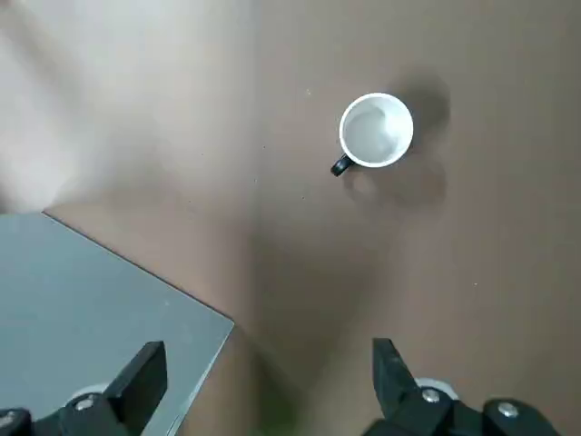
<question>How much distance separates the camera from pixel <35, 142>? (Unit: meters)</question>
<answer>0.598 m</answer>
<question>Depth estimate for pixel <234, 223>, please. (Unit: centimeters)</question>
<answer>58.2 cm</answer>
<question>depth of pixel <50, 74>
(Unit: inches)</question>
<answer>22.8 in</answer>
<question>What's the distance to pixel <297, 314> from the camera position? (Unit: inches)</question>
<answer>23.3 in</answer>
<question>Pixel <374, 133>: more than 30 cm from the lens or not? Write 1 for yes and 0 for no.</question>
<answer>1</answer>
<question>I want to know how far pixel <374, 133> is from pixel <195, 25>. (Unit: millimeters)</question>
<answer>326 mm</answer>
